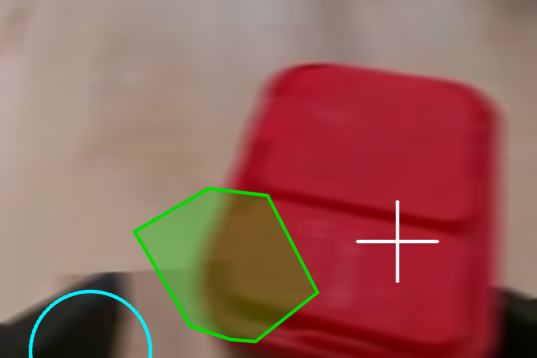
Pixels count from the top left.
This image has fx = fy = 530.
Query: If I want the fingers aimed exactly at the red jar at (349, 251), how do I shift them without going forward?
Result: right: 0.2 inches / up: 0.9 inches
